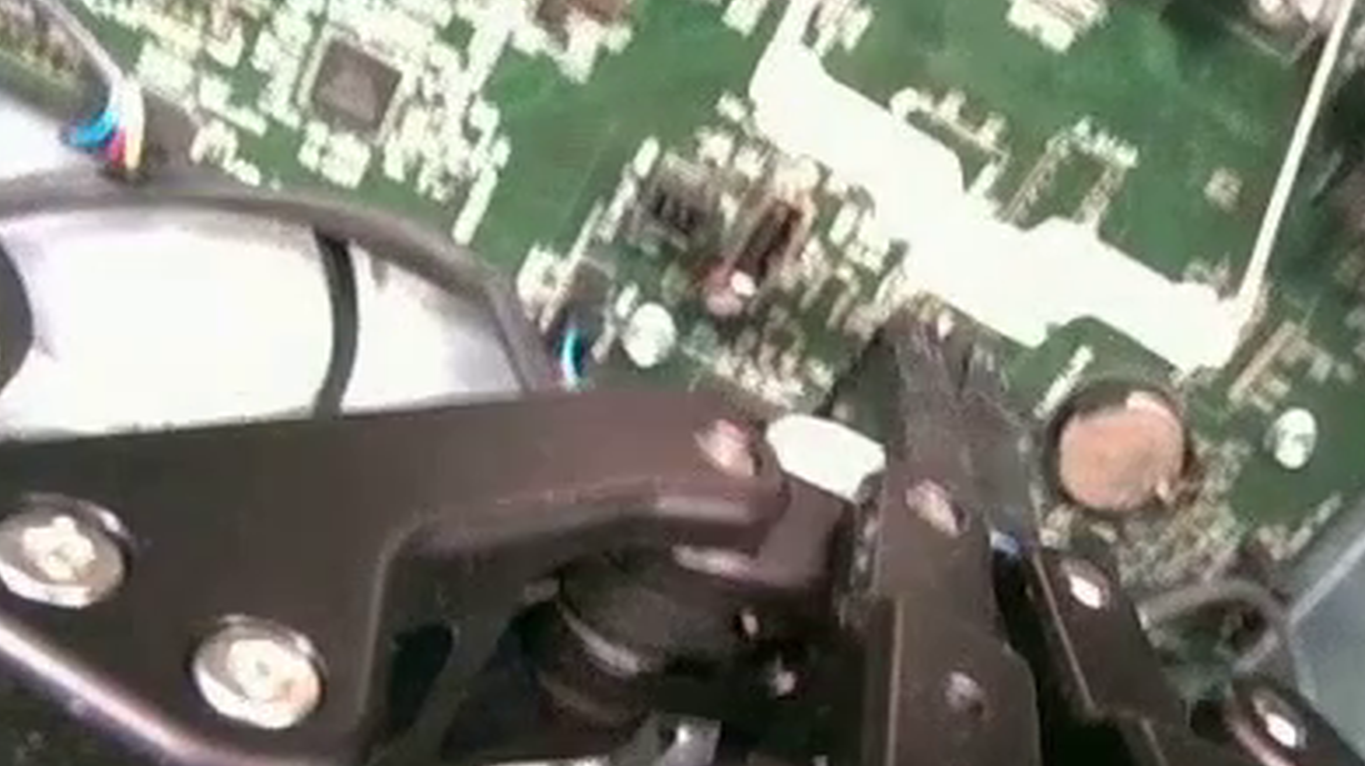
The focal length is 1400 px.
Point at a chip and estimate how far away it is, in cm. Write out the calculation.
Position in the image: (355, 85)
Endpoints: (316, 70), (391, 108)
Apparent size = sqrt((391 - 316)^2 + (108 - 70)^2) = 84 px
True size: about 1.1 cm
Depth = focal length * true size / apparent size = 1400 * 1.1 / 84 = 18.3 cm
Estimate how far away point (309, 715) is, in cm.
6.9
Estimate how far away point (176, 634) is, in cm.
6.9
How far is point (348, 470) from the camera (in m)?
0.09
